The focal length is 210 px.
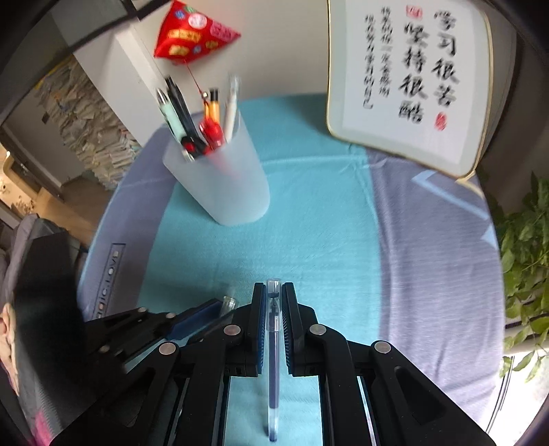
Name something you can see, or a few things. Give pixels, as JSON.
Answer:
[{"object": "green plant", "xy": [525, 240]}, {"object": "red ornament", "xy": [192, 34]}, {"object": "clear blue-ink pen", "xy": [273, 350]}]

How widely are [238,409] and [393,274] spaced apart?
176 millimetres

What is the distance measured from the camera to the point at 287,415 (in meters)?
0.12

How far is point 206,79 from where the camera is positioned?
476mm

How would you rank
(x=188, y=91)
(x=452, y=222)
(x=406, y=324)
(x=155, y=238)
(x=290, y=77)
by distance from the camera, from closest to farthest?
(x=406, y=324)
(x=452, y=222)
(x=155, y=238)
(x=290, y=77)
(x=188, y=91)

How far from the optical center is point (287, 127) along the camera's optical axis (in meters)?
0.27

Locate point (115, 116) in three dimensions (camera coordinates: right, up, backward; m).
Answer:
(-0.699, 0.523, -0.630)

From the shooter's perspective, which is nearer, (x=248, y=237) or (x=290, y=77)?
(x=248, y=237)

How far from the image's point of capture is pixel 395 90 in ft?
0.52

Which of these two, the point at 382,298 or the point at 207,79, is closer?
the point at 382,298

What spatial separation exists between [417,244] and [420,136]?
0.402 ft

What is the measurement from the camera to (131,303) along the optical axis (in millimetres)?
205

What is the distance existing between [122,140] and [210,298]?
109.1 cm

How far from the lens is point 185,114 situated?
153 millimetres

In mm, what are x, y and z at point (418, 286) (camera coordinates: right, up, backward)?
(123, -44, -144)

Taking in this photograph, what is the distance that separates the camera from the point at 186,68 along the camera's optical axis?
440 mm

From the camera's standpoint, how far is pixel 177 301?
0.19 m

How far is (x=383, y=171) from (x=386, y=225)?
68 mm
